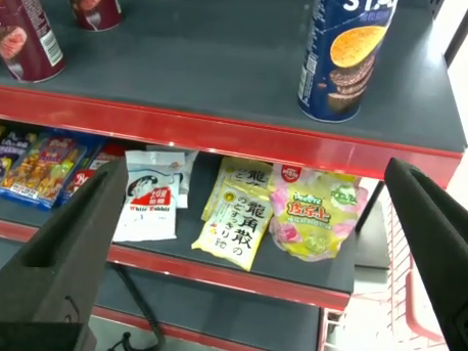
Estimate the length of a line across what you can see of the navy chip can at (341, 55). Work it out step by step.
Physical size ≈ 5.8 cm
Opposite edges: (306, 49), (374, 61)
Size in the image = √((374 − 306)² + (61 − 49)²) = 69 px
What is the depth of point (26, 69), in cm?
39.0
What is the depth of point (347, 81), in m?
0.298
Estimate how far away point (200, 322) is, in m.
1.013
